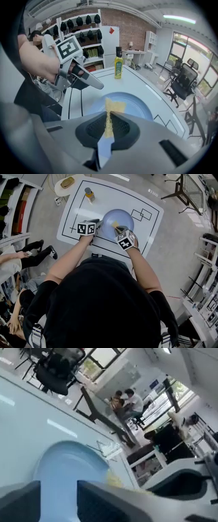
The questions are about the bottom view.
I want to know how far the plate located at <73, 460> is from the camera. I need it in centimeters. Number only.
28.6
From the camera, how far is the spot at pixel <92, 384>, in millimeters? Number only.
4581
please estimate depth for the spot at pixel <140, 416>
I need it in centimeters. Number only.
568.4
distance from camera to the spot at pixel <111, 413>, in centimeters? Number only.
186.6
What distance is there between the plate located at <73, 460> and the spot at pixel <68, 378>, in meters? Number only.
1.975
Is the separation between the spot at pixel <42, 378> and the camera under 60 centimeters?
nope
